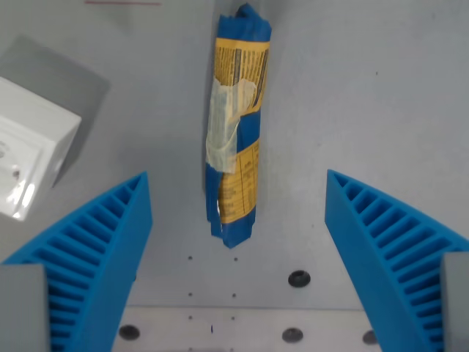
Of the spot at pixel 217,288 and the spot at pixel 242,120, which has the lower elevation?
The spot at pixel 217,288.

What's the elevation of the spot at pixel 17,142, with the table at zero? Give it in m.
0.051 meters.

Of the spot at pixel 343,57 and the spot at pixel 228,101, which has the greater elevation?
The spot at pixel 228,101.

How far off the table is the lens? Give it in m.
0.290 meters.

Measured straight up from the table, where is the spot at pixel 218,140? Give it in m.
0.033 meters.

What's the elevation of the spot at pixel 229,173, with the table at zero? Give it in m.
0.035 meters.

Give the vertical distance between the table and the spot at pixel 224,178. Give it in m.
0.035 meters.

